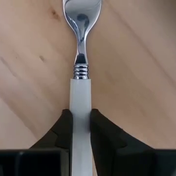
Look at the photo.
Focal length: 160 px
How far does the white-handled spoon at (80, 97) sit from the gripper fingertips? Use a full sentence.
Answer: Distance from the claw tips to the white-handled spoon at (80, 97) is estimated at 0.019 metres.
